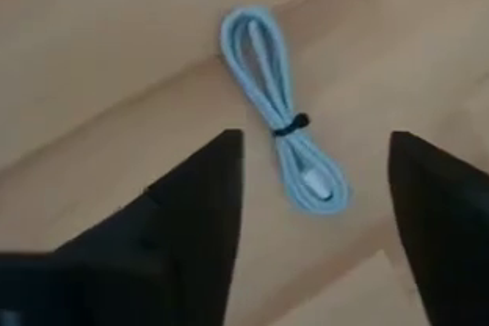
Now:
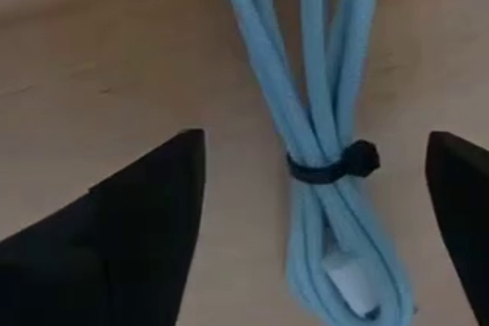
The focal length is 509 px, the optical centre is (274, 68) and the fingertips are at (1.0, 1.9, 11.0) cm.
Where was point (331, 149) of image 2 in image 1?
[287, 119]
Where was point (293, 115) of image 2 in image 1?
[268, 108]
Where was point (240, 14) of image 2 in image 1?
[235, 72]
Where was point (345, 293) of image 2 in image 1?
[314, 188]
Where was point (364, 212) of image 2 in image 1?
[312, 145]
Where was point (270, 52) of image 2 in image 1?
[252, 85]
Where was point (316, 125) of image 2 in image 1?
[279, 111]
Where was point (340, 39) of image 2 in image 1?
[279, 74]
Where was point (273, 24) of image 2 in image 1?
[250, 73]
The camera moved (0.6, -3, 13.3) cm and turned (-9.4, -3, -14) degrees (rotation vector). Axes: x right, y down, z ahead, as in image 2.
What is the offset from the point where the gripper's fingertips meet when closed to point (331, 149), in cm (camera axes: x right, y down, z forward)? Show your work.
Same point in image 1: (287, 119)
Lens distortion: small
With the camera's turn undone = (287, 119) rotated by (9.4, 3, 14) degrees = (311, 41)
Parallax in y = 41 - 149 = -108 px
Pixels from centre = 41 - 68 = -27 px
Depth = (focal length · move down - pixels from centre · move ahead) / parallax = (509 · (-3) - (-27) · 13.3) / (-108) = (-1527 - (-359.1)) / (-108) = -1167.9 / (-108) = 10.8 cm
Right of the camera = (x - centre x) · depth / focal length = (331 - 274) · 10.8 / 509 = 1.2 cm
Down from the camera = (y - centre y) · depth / focal length = (149 - 68) · 10.8 / 509 = 1.7 cm
From the fingertips = (right, down, depth) - fingertips = (1.2, 1.7, 10.8) - (1.0, 1.9, 11.0) = (0.2, -0.2, -0.2) cm
Is that point where the fingertips would close? yes
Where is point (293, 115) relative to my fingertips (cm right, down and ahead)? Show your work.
Same point in image 1: (268, 108)
Lens distortion: small
With the camera's turn undone = (268, 108) rotated by (9.4, 3, 14) degrees = (295, 26)
Parallax in y = 26 - 115 = -89 px
Pixels from centre = 26 - 68 = -42 px
Depth = (focal length · move down - pixels from centre · move ahead) / parallax = (509 · (-3) - (-42) · 13.3) / (-89) = (-1527 - (-558.6)) / (-89) = -968.4 / (-89) = 10.9 cm
Right of the camera = (x - centre x) · depth / focal length = (293 - 274) · 10.9 / 509 = 0.4 cm
Down from the camera = (y - centre y) · depth / focal length = (115 - 68) · 10.9 / 509 = 1.0 cm
From the fingertips = (right, down, depth) - fingertips = (0.4, 1.0, 10.9) - (1.0, 1.9, 11.0) = (-0.6, -0.9, -0.1) cm
Is that point where the fingertips would close? yes
